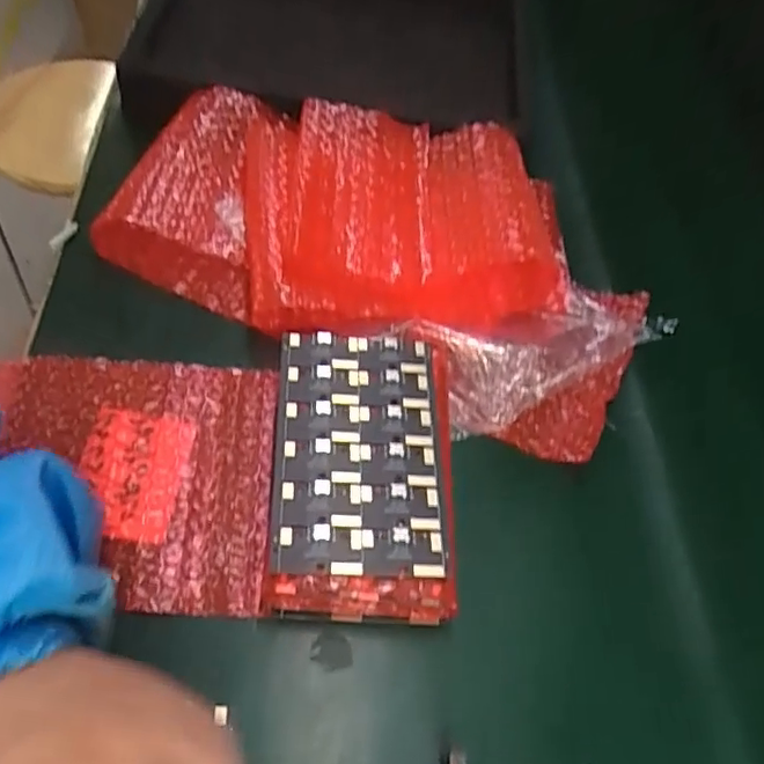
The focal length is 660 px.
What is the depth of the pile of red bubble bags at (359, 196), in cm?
41.6
